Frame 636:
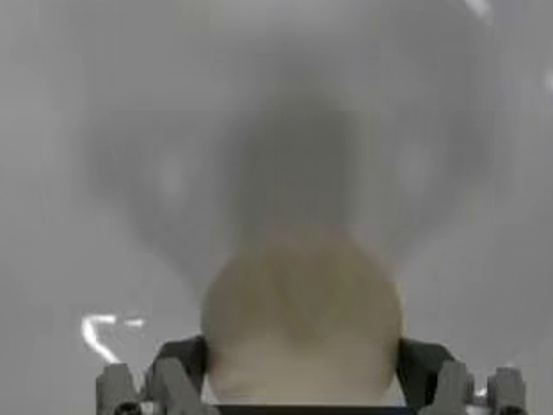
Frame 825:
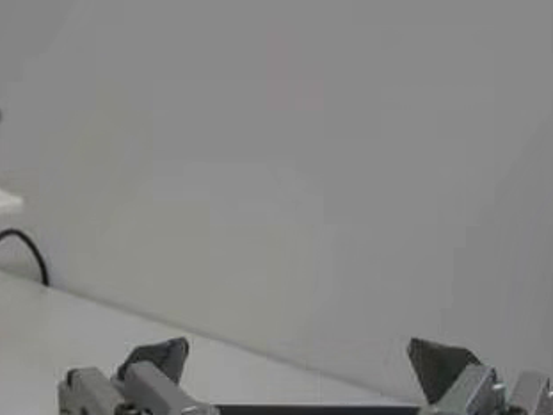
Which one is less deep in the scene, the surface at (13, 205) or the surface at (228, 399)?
the surface at (13, 205)
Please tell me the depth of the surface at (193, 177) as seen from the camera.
0.596 m
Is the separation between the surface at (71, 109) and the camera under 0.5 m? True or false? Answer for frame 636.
true
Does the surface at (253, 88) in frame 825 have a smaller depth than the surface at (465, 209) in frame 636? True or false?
false
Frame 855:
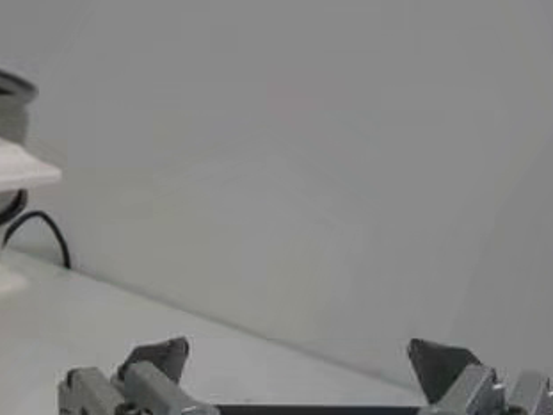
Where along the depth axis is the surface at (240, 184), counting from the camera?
0.590 m
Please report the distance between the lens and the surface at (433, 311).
0.551 m
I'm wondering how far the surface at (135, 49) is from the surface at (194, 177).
0.149 m
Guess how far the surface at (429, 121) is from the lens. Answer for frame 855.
0.527 m
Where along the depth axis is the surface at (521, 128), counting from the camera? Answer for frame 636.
0.276 m
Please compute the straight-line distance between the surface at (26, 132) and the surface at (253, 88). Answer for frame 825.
0.270 m
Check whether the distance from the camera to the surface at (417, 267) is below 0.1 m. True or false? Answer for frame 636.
false
